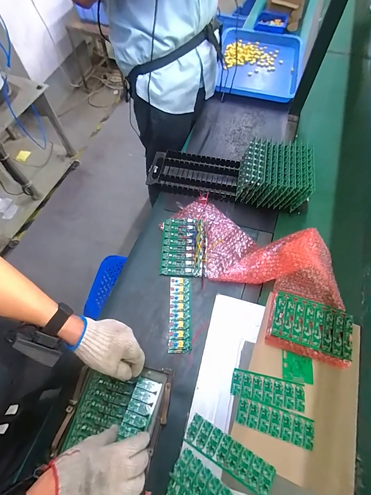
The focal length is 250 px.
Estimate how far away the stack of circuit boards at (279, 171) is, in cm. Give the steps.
Opposite edges: (237, 176), (314, 176)
Physical span ≈ 20.9 cm
Span in the image = 314 - 237 = 77 px
Distance from the camera = focal length * physical span / span in the image = 250 * 20.9 / 77 = 67.9 cm
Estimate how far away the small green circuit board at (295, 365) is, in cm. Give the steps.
Opposite edges: (297, 354), (297, 383)
Physical span ≈ 5.9 cm
Span in the image = 383 - 354 = 29 px
Distance from the camera = focal length * physical span / span in the image = 250 * 5.9 / 29 = 50.9 cm
